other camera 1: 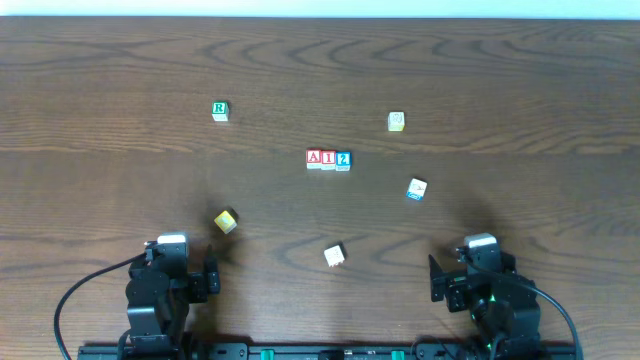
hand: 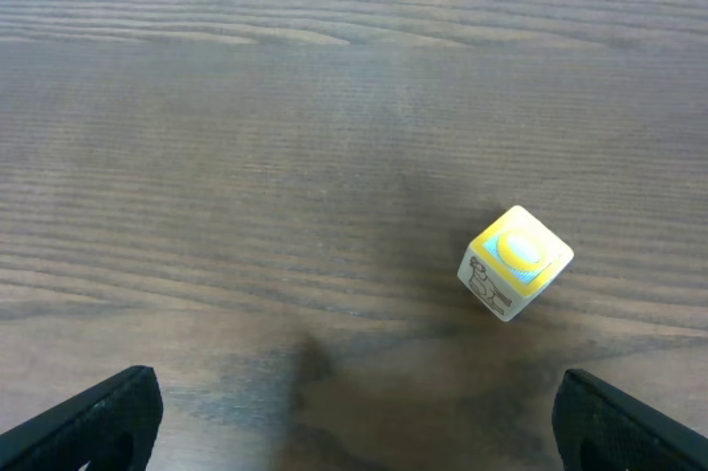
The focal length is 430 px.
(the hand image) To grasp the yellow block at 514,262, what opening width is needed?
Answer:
4.0 centimeters
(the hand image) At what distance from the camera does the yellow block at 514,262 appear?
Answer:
16.3 centimeters
